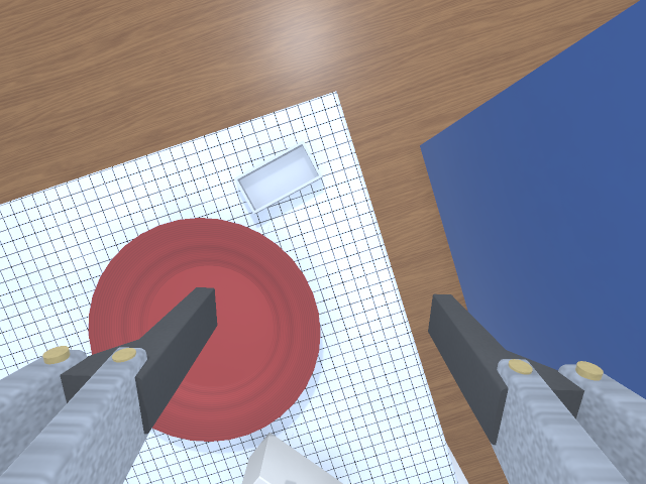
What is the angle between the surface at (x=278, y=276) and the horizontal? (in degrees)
about 19 degrees
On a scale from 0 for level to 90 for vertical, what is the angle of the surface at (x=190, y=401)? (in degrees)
about 21 degrees
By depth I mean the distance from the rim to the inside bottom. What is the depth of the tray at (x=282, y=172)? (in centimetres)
about 0.8cm
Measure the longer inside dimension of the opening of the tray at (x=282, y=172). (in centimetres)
about 6.2cm
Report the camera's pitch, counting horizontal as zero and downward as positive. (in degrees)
about 85 degrees
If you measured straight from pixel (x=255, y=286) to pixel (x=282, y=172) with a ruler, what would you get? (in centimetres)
about 10.3cm
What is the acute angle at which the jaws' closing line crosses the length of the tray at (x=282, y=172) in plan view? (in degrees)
about 30 degrees
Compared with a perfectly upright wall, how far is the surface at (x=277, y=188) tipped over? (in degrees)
about 90 degrees
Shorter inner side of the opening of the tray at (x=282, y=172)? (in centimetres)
about 3.0cm
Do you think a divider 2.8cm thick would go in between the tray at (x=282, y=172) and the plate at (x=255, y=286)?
no
